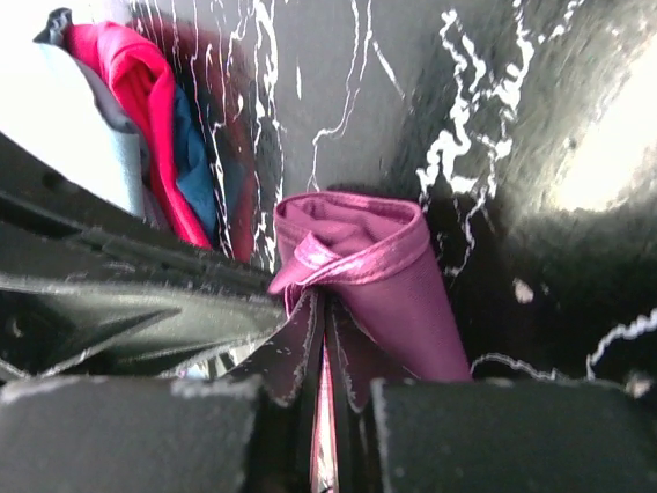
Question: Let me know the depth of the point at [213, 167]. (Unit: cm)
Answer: roughly 27.6 centimetres

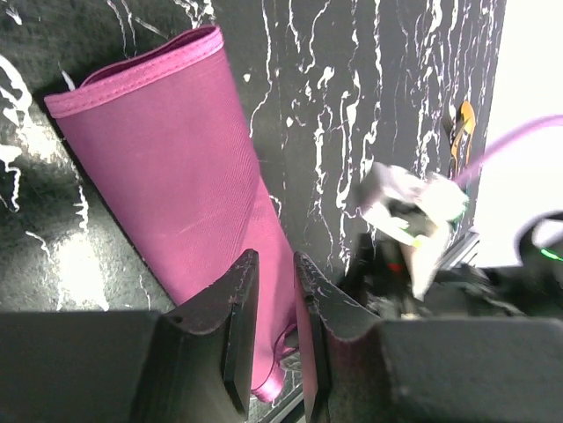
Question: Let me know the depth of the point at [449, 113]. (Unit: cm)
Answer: roughly 46.8 centimetres

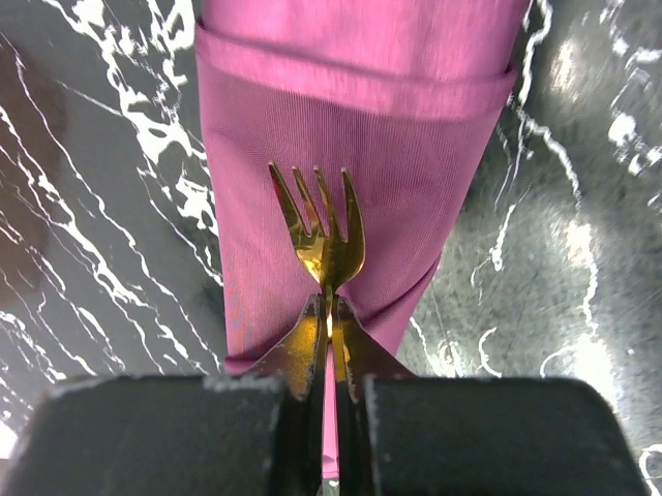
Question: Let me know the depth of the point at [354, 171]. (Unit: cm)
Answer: roughly 12.3 centimetres

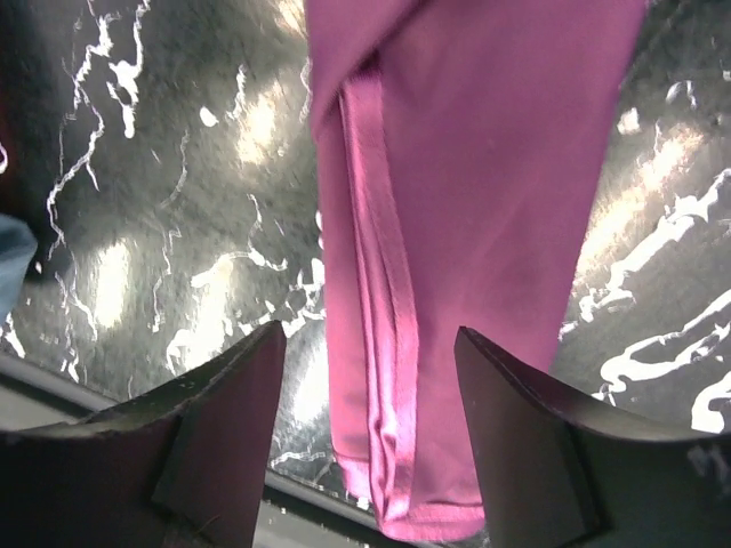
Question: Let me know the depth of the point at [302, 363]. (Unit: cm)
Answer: roughly 21.9 centimetres

